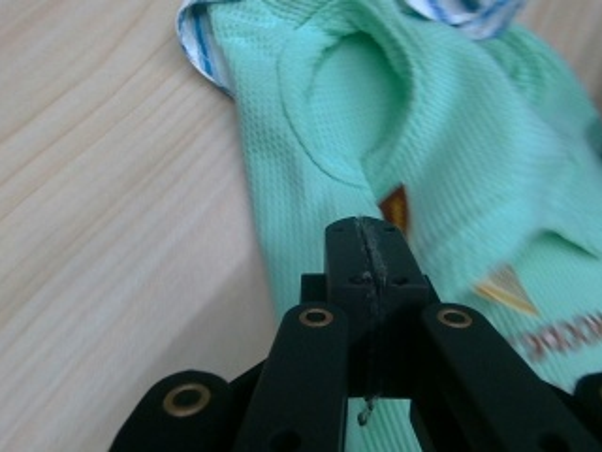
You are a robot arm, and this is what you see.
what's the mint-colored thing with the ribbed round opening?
It's a small garment, like a little shirt, in textured fabric.
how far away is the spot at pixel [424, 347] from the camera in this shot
67 mm.
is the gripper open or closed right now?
The gripper is closed, with its fingertips together.
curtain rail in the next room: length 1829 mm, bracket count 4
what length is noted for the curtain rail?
1829 mm
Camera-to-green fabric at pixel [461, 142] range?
132 mm.
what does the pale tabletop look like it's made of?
Light wood or wood-look laminate
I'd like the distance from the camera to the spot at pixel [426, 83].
142 mm.
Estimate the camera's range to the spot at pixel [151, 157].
158 mm.
